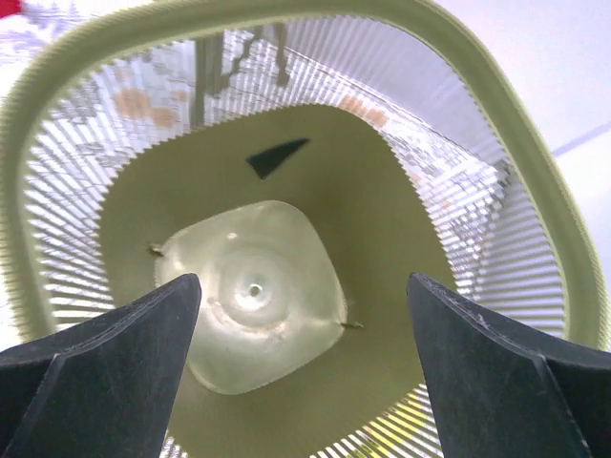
closer one? point <219, 379> / point <421, 68> Answer: Point <219, 379>.
1100 mm — is point <267, 291> closer than that to the camera? Answer: Yes.
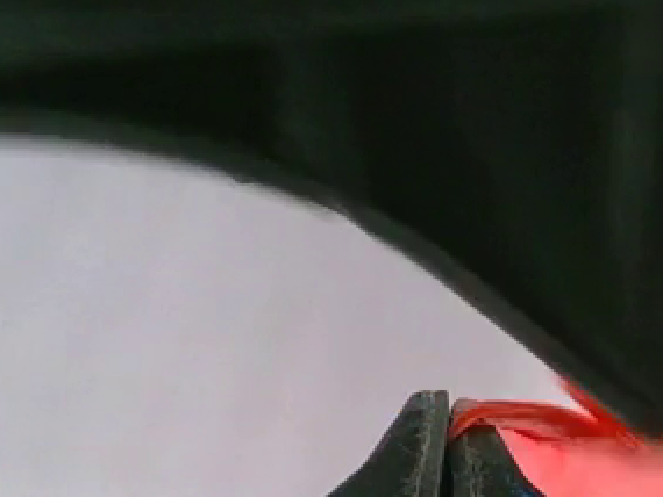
closer one? point <371, 82> / point <296, 405> Answer: Point <371, 82>.
100 mm — is point <66, 26> closer than that to the camera? Answer: Yes.
